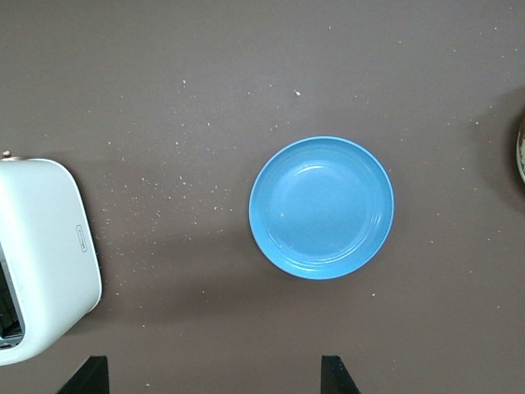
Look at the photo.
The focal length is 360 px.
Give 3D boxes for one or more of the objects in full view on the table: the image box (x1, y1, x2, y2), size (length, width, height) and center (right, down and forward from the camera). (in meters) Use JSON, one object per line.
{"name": "blue plate", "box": [249, 136, 394, 279], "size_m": [0.193, 0.192, 0.021], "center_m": [0.080, 0.018, 0.515]}

